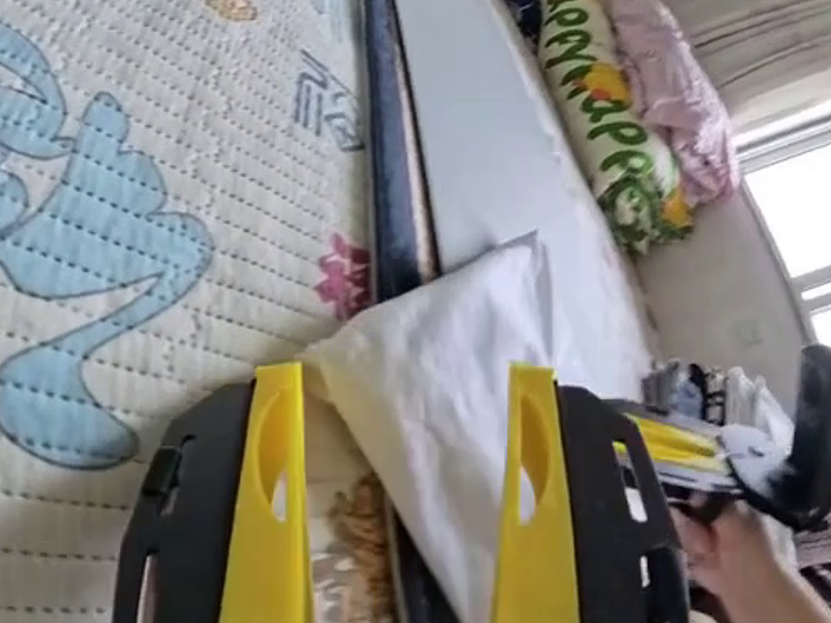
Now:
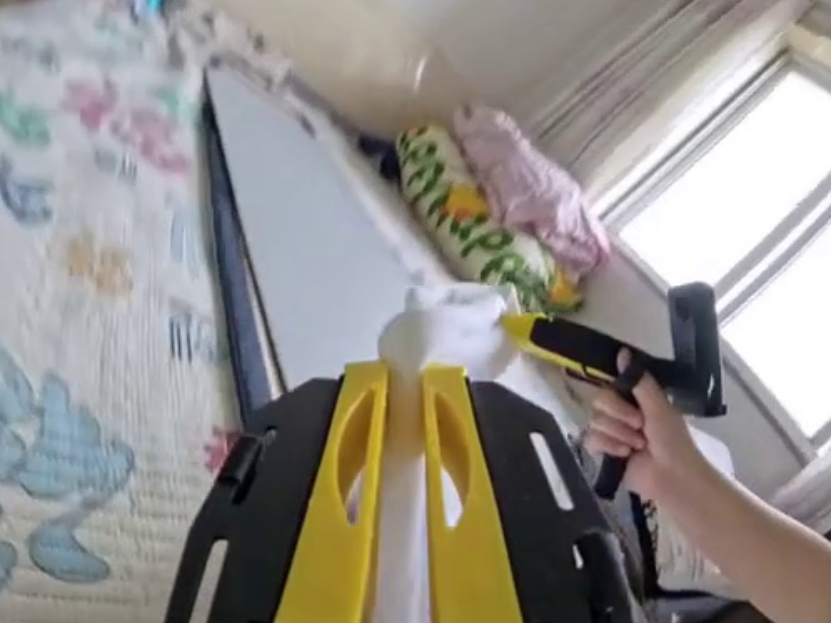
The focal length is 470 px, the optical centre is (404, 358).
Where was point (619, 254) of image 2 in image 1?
[744, 197]
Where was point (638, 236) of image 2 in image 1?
[765, 188]
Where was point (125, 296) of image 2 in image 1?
[244, 25]
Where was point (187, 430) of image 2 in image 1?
[300, 230]
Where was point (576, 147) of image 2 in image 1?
[733, 70]
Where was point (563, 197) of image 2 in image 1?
[710, 116]
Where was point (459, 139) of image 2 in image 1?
[614, 18]
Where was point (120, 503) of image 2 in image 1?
[177, 324]
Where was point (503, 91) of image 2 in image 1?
out of view
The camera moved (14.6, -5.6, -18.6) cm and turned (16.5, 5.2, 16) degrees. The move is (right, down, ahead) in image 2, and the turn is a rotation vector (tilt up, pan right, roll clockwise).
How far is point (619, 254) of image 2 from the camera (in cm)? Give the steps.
Match in image 1: (744, 197)
Lens distortion: too large to triangulate
Depth by eye: about 309.1 cm
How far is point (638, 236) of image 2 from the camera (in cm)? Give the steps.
Match in image 1: (765, 188)
Lens distortion: too large to triangulate
Depth by eye: about 343.5 cm
